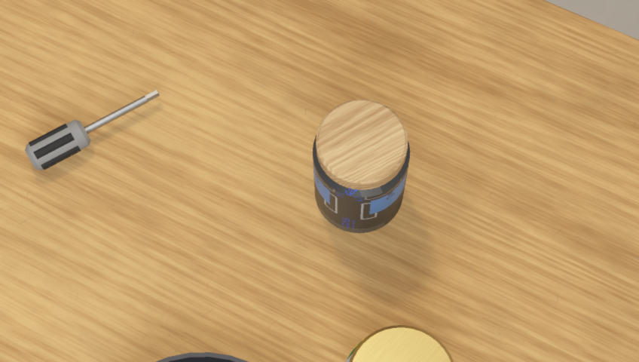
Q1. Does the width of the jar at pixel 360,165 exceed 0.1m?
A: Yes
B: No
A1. B

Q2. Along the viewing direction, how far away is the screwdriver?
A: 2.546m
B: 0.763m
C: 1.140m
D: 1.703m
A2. B

